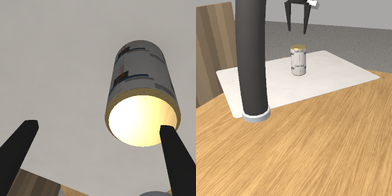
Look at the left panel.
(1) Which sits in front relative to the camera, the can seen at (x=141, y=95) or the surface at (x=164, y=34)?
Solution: the can seen at (x=141, y=95)
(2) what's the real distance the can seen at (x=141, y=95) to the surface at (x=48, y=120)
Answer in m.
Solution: 0.235 m
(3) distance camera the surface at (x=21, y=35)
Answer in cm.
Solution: 27.8 cm
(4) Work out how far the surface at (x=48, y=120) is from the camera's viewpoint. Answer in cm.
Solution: 36.0 cm
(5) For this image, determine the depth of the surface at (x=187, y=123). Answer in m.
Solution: 0.321 m
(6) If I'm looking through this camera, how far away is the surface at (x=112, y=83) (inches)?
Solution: 8.0 in
